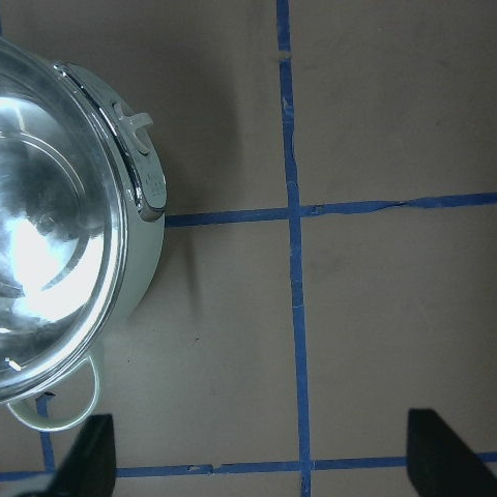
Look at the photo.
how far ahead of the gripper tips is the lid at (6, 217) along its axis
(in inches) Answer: 8.9 in.
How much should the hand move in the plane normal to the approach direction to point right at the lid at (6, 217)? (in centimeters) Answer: Left by 18.1 cm; up by 5.7 cm.
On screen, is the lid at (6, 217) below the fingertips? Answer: No.
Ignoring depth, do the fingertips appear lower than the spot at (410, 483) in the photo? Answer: No.
